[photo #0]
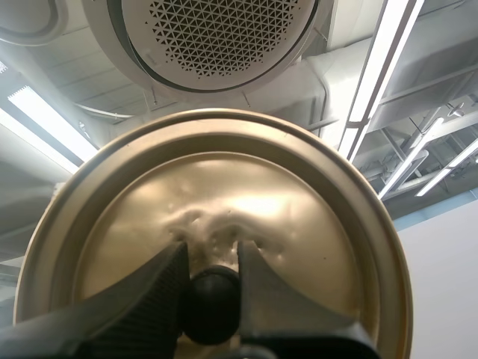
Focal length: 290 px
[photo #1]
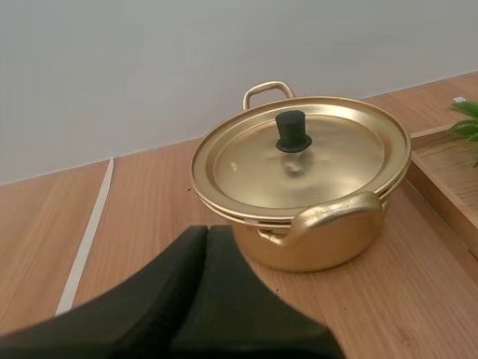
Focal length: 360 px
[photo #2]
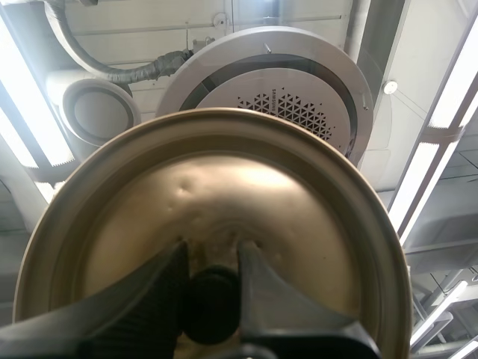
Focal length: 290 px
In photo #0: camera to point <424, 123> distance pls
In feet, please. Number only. 8.1
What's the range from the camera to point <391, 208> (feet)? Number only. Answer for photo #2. 4.9
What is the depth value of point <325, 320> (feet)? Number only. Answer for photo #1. 0.8
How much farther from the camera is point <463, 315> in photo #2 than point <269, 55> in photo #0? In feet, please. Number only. 6.3
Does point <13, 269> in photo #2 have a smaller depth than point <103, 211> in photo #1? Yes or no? No
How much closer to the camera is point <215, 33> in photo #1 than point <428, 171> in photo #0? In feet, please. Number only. 10.1
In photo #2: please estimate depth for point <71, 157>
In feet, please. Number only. 4.0
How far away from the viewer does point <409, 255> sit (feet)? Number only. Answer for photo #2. 6.1
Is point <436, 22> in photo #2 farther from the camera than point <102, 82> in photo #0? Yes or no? No
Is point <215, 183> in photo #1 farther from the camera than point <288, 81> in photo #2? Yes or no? No
